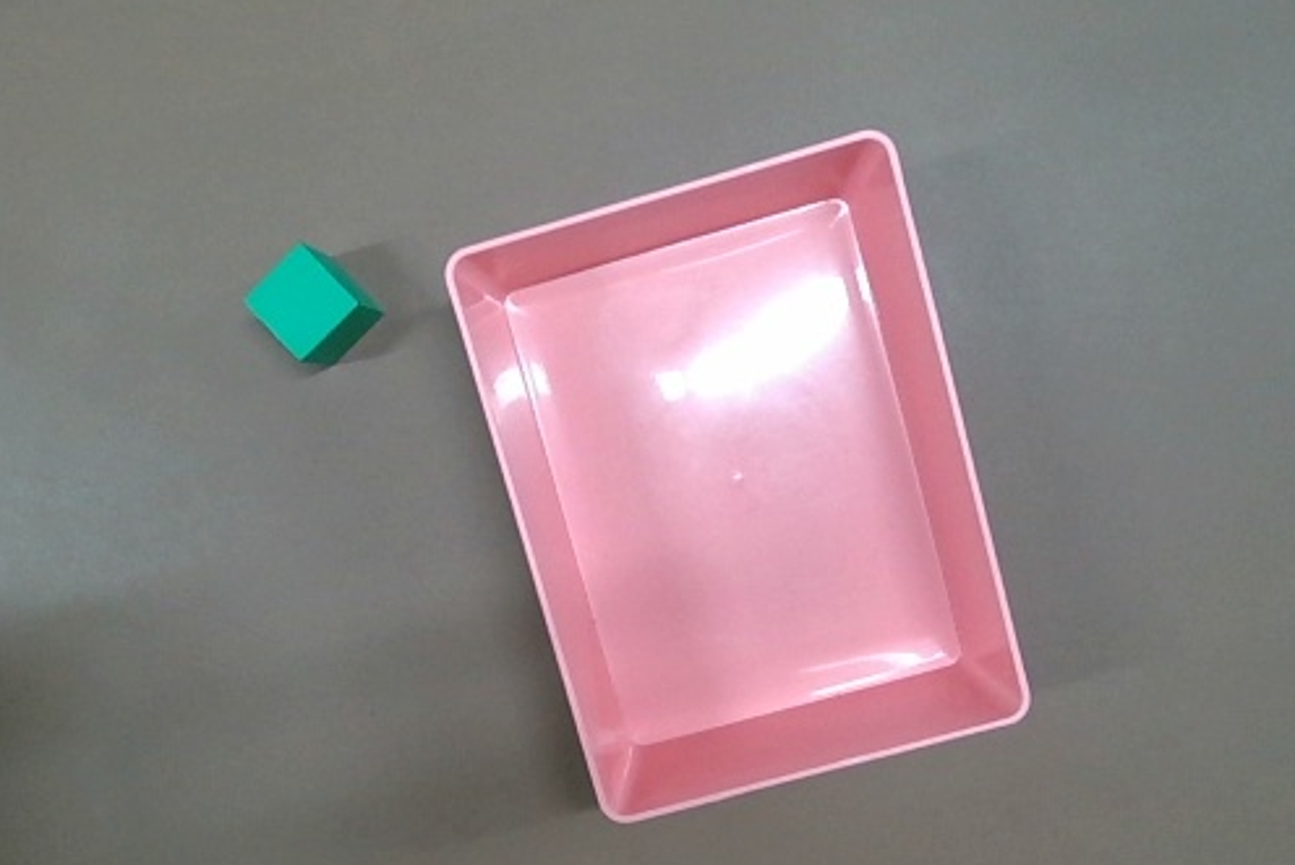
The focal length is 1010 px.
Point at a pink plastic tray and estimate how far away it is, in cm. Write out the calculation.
Location: (544, 539)
Endpoints: (664, 193), (831, 770)
Span in pixels = sqrt((831 - 664)^2 + (770 - 193)^2) = 601 px
Physical span ≈ 32.5 cm
Depth = focal length * physical span / span in pixels = 1010 * 32.5 / 601 = 54.6 cm
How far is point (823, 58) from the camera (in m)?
0.60
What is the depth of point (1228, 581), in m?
0.63
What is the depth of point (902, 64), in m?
0.60
